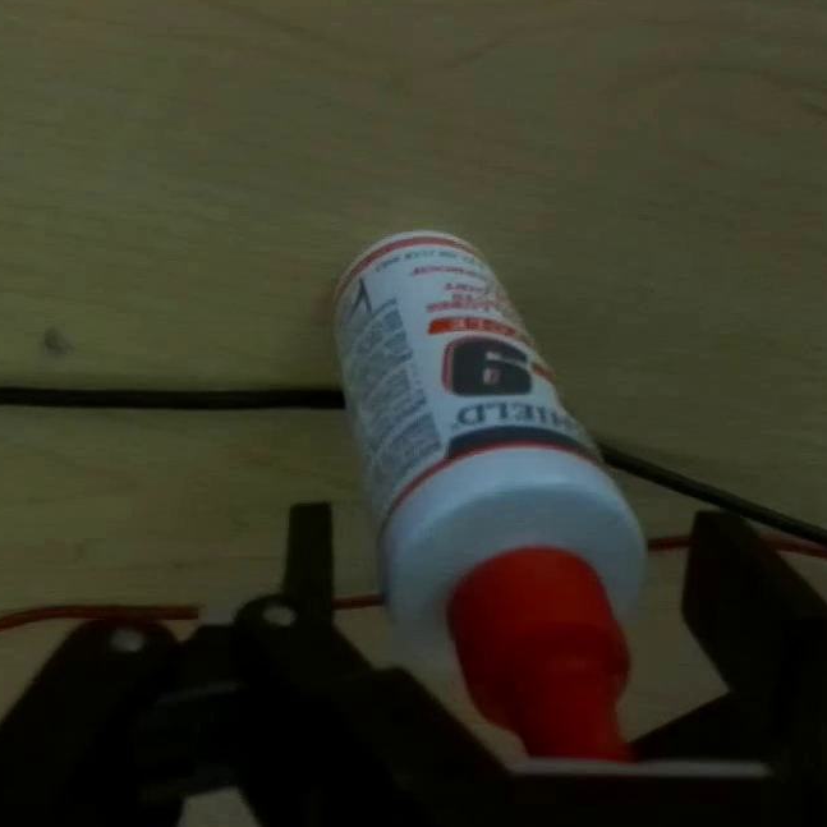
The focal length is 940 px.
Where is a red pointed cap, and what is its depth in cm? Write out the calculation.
Location: (536, 629)
Edge pixels: (460, 658), (626, 652)
Size in the image = √((626 − 460)² + (658 − 652)²) = 166 px
Real size ≈ 2.4 cm
Distance = focal length × real size ÷ size in the image = 940 × 2.4 ÷ 166 = 13.6 cm
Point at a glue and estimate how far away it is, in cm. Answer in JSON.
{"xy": [513, 546], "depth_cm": 14.1}
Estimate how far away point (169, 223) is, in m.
0.212
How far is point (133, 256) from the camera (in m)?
0.215
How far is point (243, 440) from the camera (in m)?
0.246
